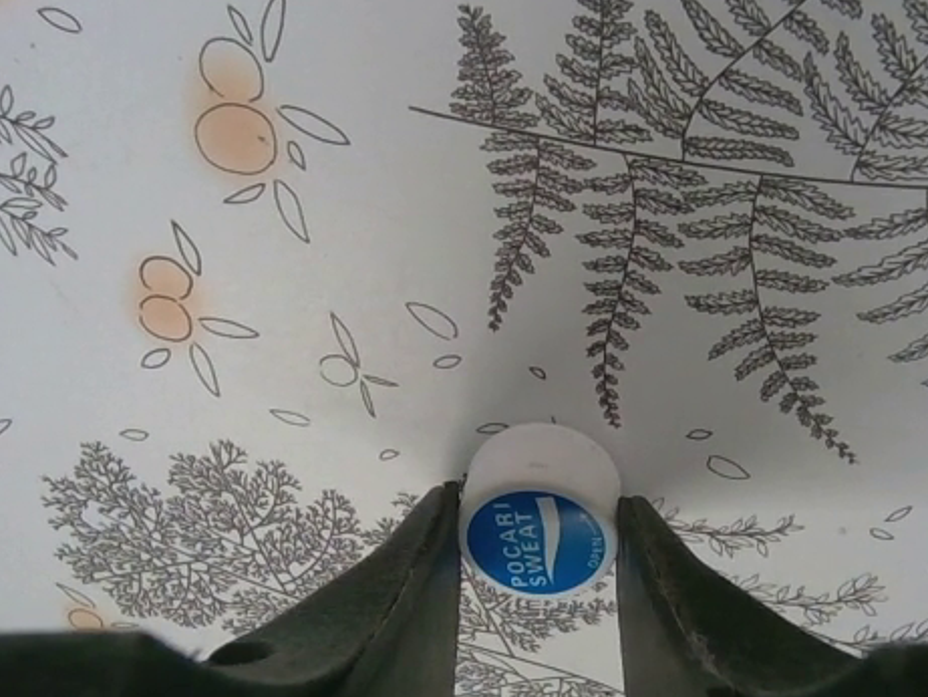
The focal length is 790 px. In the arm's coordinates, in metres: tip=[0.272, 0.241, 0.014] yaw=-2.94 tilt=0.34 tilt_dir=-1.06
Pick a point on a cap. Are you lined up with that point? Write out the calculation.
Cap: pixel (540, 500)
Spot straight below the gripper: (542, 507)
Offset right in the image ≈ 0.002 m
Offset up in the image ≈ 0.014 m
Image right, in the arm's axes = (cos(yaw), sin(yaw)) = (cos(-2.94), sin(-2.94)) = (-0.980, -0.200)
Image up, in the arm's axes = (-sin(yaw), cos(yaw)) = (0.200, -0.980)
Move = offset right × image right + offset up × image up = 0.002 × (-0.980, -0.200) + 0.014 × (0.200, -0.980) = (0.001, -0.014) m
Target = tip + move = (0.272, 0.241) + (0.001, -0.014) = (0.273, 0.227) m
Distance to move = √(0.001² + (-0.014)²) = 0.014 m
Lined up (within 0.02 m)? 0.014 < 0.02, so yes
